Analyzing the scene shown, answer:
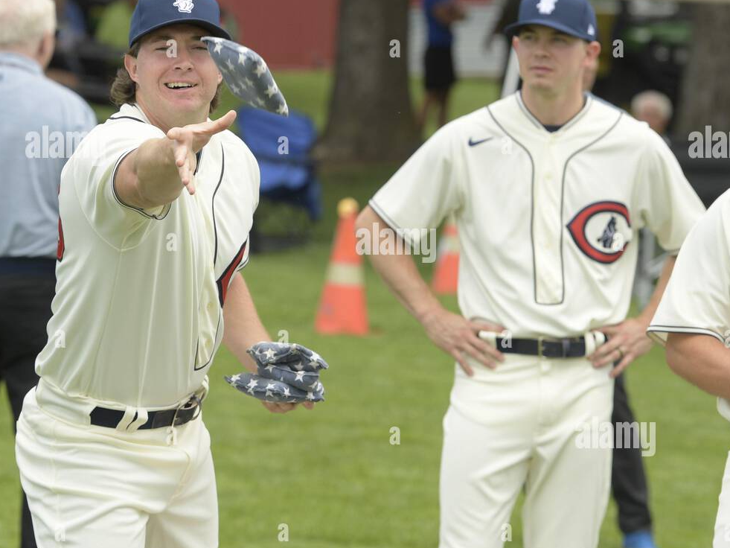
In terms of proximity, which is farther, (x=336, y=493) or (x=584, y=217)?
(x=336, y=493)

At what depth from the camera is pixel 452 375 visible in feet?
40.2

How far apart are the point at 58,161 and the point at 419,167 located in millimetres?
1559

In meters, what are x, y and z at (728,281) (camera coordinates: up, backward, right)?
(-0.02, -4.60, 1.10)

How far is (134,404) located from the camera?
4.40 m

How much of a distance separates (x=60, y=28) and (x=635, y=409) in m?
13.8

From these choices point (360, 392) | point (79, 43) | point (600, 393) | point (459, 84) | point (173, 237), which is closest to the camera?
point (173, 237)

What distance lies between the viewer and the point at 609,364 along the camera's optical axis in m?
5.91

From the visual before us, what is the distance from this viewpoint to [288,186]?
1720cm

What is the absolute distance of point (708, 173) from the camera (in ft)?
47.1

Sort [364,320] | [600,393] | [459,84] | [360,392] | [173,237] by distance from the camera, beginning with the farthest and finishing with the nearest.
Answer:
1. [459,84]
2. [364,320]
3. [360,392]
4. [600,393]
5. [173,237]

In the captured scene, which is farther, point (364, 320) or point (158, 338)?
point (364, 320)

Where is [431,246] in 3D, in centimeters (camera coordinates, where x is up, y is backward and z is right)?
(13, -719, 31)

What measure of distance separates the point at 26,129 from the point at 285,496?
3056 mm

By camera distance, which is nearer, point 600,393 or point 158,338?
point 158,338

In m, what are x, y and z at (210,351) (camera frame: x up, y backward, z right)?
(-0.23, -4.58, -0.46)

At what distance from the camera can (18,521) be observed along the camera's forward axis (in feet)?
26.6

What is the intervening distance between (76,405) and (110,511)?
1.07ft

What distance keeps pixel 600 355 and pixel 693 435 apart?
4903 millimetres

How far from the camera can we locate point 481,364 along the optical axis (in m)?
5.85

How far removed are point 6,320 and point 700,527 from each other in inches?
159

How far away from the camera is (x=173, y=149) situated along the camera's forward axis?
3.69m

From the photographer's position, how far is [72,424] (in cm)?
441
